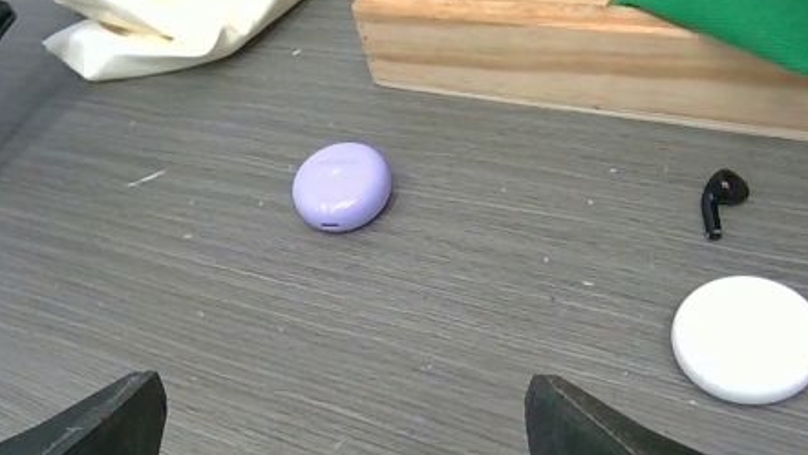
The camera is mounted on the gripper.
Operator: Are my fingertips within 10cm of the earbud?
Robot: no
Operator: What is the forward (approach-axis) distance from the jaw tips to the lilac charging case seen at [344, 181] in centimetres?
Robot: Looks like 18.2cm.
